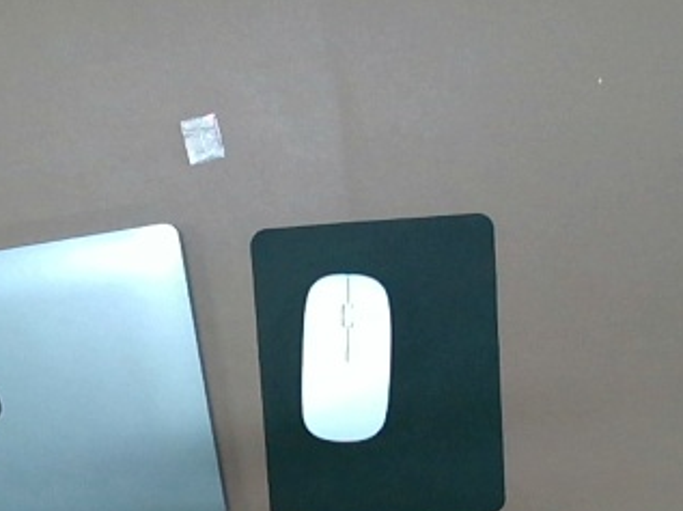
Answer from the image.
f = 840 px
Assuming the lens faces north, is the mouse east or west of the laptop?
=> East
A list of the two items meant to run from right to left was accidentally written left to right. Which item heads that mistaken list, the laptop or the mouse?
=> The laptop
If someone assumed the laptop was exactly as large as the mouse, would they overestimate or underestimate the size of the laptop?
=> Underestimate
